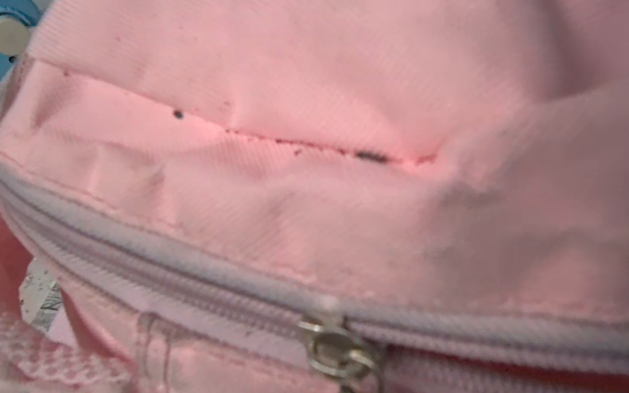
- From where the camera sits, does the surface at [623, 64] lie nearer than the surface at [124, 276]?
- yes
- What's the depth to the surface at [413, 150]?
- about 8 cm
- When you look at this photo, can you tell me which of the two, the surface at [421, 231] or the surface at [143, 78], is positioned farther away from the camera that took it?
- the surface at [143, 78]
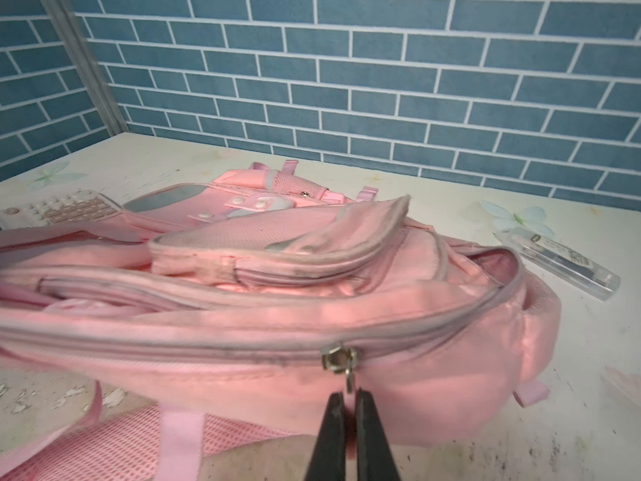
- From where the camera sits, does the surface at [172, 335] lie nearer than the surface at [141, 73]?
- yes
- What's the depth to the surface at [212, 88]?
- about 63 cm
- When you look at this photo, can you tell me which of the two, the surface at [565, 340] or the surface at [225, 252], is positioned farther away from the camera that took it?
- the surface at [565, 340]
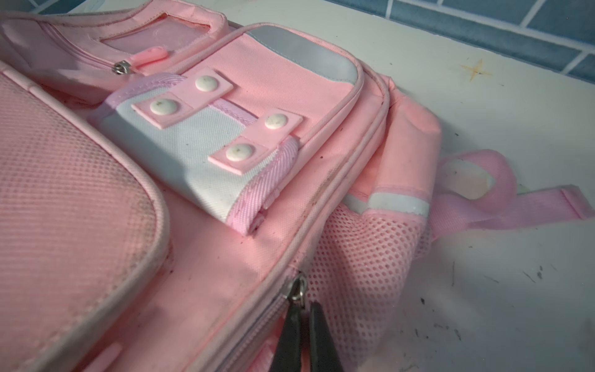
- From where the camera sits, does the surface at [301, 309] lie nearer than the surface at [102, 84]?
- yes
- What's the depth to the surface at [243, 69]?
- about 17 cm
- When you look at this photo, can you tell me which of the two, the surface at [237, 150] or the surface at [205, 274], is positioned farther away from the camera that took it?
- the surface at [237, 150]
